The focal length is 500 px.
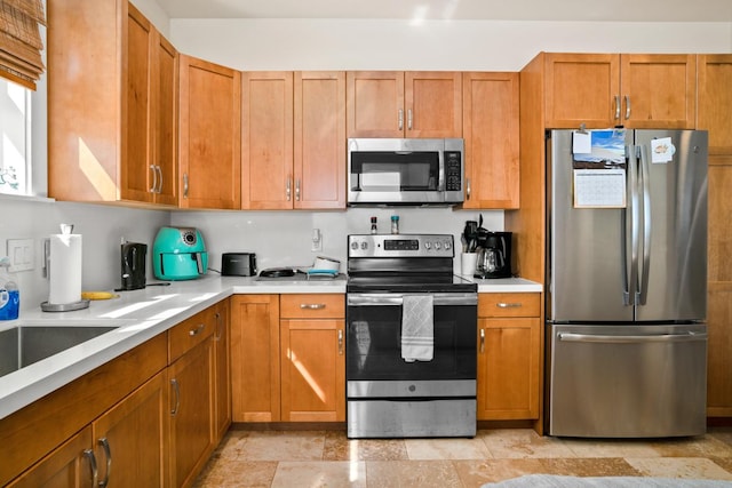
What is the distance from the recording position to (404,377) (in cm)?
277

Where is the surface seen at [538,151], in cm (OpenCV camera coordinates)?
(97, -52, 281)

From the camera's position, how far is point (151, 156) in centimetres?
243

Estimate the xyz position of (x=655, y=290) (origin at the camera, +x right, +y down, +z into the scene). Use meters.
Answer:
(1.56, 0.25, 2.69)

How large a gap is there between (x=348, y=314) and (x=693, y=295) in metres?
1.88

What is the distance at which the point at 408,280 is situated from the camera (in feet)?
9.80

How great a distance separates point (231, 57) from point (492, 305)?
237 cm

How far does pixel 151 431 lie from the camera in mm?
1709

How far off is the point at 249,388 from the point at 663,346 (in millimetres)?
2291

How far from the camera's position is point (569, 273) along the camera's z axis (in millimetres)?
2699

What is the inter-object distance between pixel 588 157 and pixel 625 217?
377mm

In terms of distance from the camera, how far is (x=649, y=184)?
8.72ft

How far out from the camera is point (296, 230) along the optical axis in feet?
11.3

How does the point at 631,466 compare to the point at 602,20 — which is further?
the point at 602,20

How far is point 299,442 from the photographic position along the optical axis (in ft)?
9.06

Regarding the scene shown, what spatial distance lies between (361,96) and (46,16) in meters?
1.67

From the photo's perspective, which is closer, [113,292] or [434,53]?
[113,292]

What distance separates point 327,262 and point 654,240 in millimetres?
1875

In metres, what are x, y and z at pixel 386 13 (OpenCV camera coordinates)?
(0.13, -1.52, 3.28)

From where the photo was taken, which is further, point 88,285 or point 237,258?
point 237,258

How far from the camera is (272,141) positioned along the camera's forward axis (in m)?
3.12
